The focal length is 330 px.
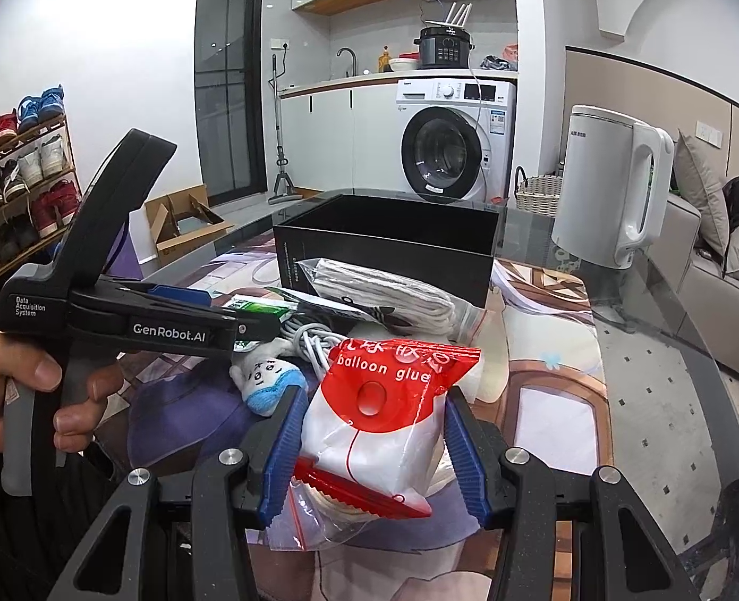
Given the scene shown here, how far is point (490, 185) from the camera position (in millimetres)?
1371

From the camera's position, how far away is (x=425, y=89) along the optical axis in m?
1.345

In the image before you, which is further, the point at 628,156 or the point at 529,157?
the point at 529,157

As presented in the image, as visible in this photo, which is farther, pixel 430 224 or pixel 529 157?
pixel 529 157

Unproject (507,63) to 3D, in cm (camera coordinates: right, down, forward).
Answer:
(64.6, -114.1, 114.7)

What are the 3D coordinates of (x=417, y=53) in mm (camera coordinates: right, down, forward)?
(266, -1399, 1446)

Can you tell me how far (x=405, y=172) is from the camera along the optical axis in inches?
62.77

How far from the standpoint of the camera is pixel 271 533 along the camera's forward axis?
116mm

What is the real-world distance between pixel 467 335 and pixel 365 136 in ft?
6.279

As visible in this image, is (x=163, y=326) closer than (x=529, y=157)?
Yes

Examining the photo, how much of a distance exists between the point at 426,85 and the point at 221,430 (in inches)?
65.55

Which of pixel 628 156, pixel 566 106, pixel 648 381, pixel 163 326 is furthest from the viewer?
pixel 566 106

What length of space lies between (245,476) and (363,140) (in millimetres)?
2040

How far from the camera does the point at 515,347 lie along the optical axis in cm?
23.7

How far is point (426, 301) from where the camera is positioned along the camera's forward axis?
0.188 meters

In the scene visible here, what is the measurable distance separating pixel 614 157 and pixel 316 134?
83.85 inches

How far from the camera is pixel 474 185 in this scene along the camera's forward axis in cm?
136.8

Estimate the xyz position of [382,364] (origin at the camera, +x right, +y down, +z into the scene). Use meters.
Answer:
(0.004, 0.022, 0.110)

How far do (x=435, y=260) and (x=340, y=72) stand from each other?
9.153 ft

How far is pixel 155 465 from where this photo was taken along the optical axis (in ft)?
0.474

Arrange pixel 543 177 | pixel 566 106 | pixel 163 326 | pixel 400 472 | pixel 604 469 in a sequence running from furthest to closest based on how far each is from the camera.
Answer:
pixel 566 106, pixel 543 177, pixel 163 326, pixel 400 472, pixel 604 469

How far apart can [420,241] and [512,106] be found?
4.205 ft

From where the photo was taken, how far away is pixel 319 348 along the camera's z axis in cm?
18.3
